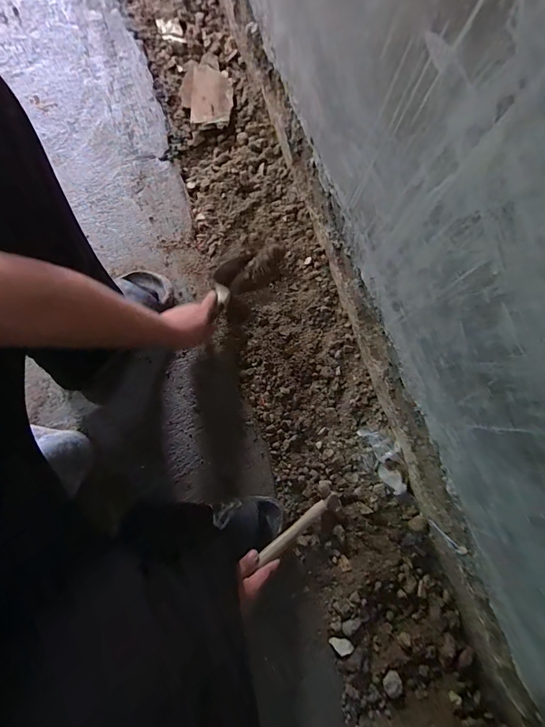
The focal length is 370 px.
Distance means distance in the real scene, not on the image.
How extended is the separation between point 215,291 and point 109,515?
47.2cm

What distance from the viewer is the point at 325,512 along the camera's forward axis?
28.99 inches

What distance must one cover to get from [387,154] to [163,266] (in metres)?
0.51

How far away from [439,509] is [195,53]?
47.74 inches

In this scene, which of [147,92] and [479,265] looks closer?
[479,265]

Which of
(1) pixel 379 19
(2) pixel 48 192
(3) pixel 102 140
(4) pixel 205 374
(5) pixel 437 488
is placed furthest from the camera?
(3) pixel 102 140

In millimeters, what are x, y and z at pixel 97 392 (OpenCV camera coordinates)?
(-355, 58, 742)

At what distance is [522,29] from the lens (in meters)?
0.27

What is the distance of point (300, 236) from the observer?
83.1 centimetres

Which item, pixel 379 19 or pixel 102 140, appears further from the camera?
pixel 102 140

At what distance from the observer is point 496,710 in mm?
653

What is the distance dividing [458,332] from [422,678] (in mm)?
656

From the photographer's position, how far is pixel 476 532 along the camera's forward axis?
56.0cm

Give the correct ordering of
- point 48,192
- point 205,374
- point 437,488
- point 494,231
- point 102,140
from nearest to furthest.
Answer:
point 494,231, point 48,192, point 437,488, point 205,374, point 102,140

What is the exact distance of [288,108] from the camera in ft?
2.62

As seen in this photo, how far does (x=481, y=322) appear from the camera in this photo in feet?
1.34

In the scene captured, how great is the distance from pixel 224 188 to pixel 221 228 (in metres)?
0.10

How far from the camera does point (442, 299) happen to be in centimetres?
46.3

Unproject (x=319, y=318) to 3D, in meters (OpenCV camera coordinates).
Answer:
(0.104, -0.100, 0.807)

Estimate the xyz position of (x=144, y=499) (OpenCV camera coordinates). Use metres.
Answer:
(-0.243, 0.257, 0.693)

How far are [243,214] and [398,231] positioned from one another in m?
0.44

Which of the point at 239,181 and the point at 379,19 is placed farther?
the point at 239,181

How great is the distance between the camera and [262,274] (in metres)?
0.80
